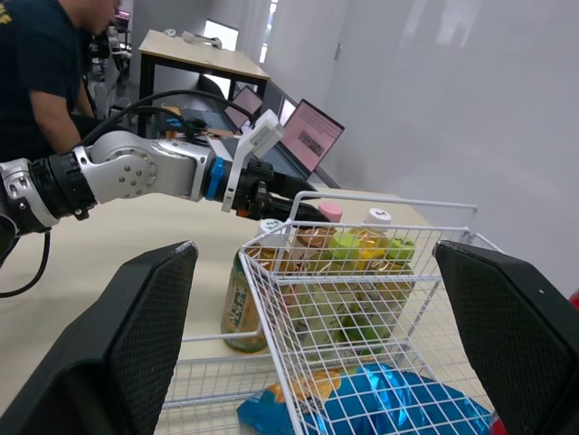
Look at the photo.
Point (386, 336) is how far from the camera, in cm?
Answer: 37.9
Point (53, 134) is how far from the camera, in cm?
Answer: 90.4
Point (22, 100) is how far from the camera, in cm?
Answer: 88.2
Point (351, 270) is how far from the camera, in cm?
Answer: 33.5
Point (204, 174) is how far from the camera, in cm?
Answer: 35.7
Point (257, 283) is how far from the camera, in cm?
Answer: 23.2
